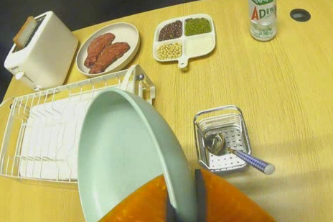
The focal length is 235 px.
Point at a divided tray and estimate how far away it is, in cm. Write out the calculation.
Location: (183, 38)
Endpoints: (153, 49), (216, 35)
Size in pixels = sqrt((216 - 153)^2 + (49 - 35)^2) = 65 px
Physical size: about 16.0 cm
Distance = focal length * physical size / size in pixels = 235 * 16.0 / 65 = 57.8 cm
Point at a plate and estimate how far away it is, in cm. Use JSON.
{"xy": [124, 157], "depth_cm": 20.5}
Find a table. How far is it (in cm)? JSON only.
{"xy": [332, 114], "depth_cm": 36.6}
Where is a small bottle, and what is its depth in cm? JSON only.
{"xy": [262, 3], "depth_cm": 42.8}
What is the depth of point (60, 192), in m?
0.385
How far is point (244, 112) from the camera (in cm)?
42.0
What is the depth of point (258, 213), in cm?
8.5
